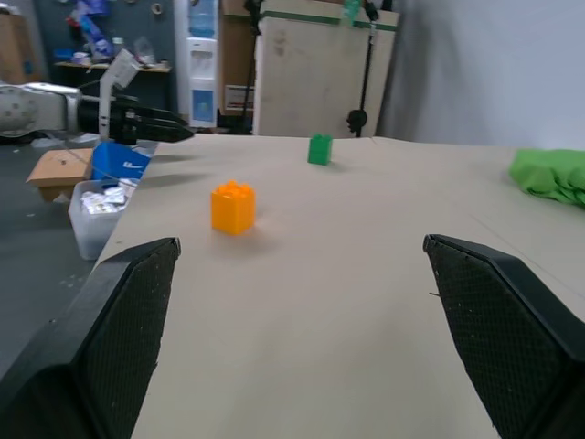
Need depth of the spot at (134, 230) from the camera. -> 346 millimetres
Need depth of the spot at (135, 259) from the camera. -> 78 millimetres
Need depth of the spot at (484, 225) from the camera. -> 422 millimetres
